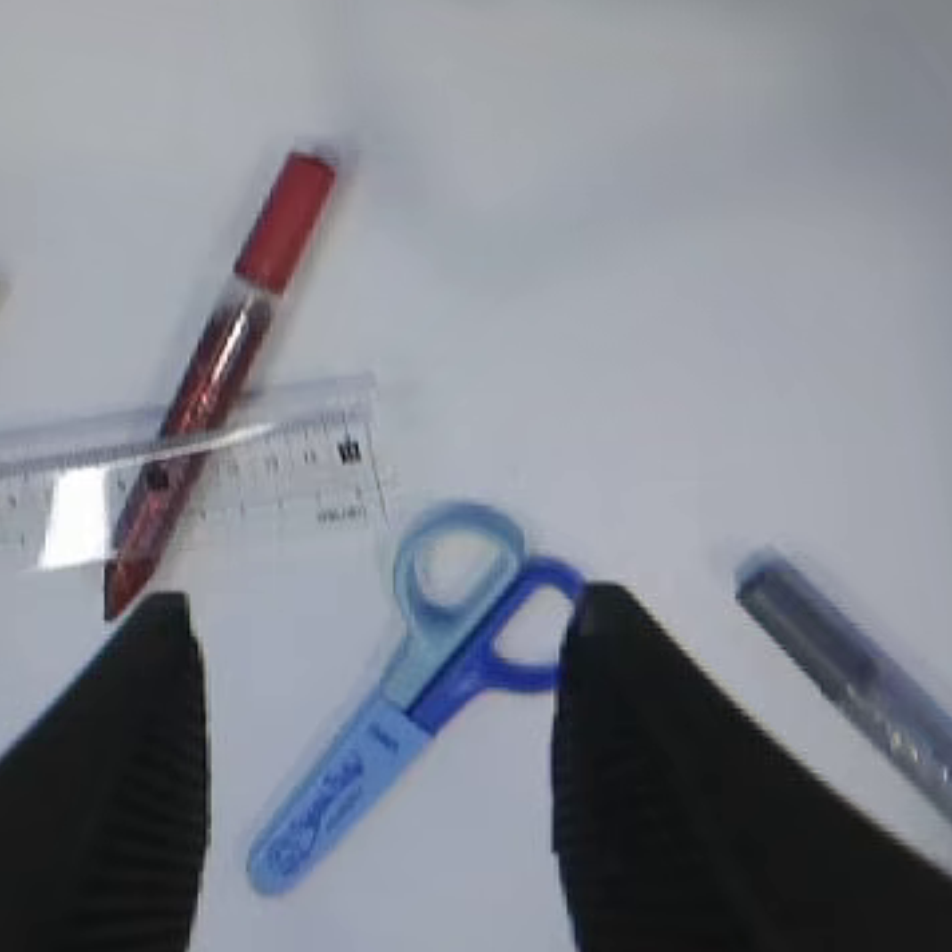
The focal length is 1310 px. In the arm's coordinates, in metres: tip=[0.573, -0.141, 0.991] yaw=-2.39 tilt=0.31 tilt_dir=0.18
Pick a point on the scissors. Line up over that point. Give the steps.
Scissors: at (447, 661)
Spot straight below the gripper: (571, 250)
Offset right in the picture ≈ -0.026 m
Offset up in the picture ≈ -0.102 m
Picture right, in the arm's axes = (cos(yaw), sin(yaw)) = (cos(-2.39), sin(-2.39)) = (-0.731, -0.683)
Picture up, in the arm's axes = (-sin(yaw), cos(yaw)) = (0.683, -0.731)
Move = offset right × picture right + offset up × picture up = -0.026 × (-0.731, -0.683) + (-0.102) × (0.683, -0.731) = (-0.051, 0.092) m
Goal = tip + move = (0.573, -0.141) + (-0.051, 0.092) = (0.522, -0.049) m
Distance to move = √((-0.051)² + 0.092²) = 0.105 m
Already lined up (within 0.02 m)? 0.105 ≥ 0.02, so no
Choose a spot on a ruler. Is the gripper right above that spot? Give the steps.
Ruler: at (14, 501)
Spot straight below the gripper: (571, 250)
Offset right in the picture ≈ -0.136 m
Offset up in the picture ≈ -0.067 m
Picture right, in the arm's axes = (cos(yaw), sin(yaw)) = (cos(-2.39), sin(-2.39)) = (-0.731, -0.683)
Picture up, in the arm's axes = (-sin(yaw), cos(yaw)) = (0.683, -0.731)
Move = offset right × picture right + offset up × picture up = -0.136 × (-0.731, -0.683) + (-0.067) × (0.683, -0.731) = (0.054, 0.142) m
Goal = tip + move = (0.573, -0.141) + (0.054, 0.142) = (0.627, 0.001) m
Distance to move = √(0.054² + 0.142²) = 0.152 m
Lined up (within 0.02 m)? 0.152 ≥ 0.02, so no
